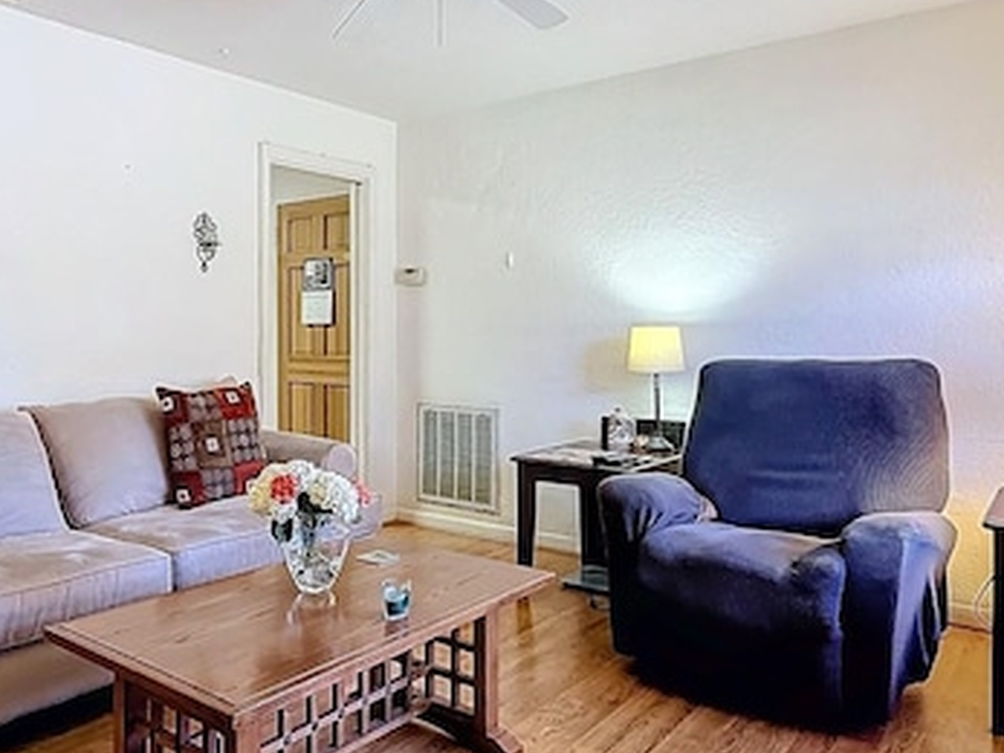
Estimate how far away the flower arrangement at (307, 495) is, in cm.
219.3
